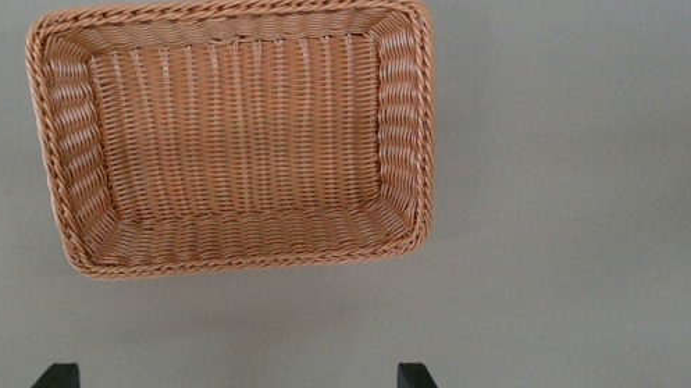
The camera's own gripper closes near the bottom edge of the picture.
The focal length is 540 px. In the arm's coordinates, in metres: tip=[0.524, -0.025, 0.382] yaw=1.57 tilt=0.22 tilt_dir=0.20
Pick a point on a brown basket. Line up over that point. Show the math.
Brown basket: pixel (224, 134)
Going straight down, the gripper lands at: (245, 120)
Offset right in the picture ≈ -0.020 m
Offset up in the picture ≈ -0.013 m
Picture right, in the arm's axes = (cos(yaw), sin(yaw)) = (cos(1.57), sin(1.57)) = (0.001, 1.000)
Picture up, in the arm's axes = (-sin(yaw), cos(yaw)) = (-1.000, 0.001)
Move = offset right · picture right + offset up · picture up = -0.020 · (0.001, 1.000) + (-0.013) · (-1.000, 0.001) = (0.013, -0.020) m
New position = tip + move = (0.524, -0.025) + (0.013, -0.020) = (0.537, -0.045) m
Distance to move = √(0.013² + (-0.020)²) = 0.024 m
Lined up to begin with (within 0.02 m)? 0.024 ≥ 0.02, so no
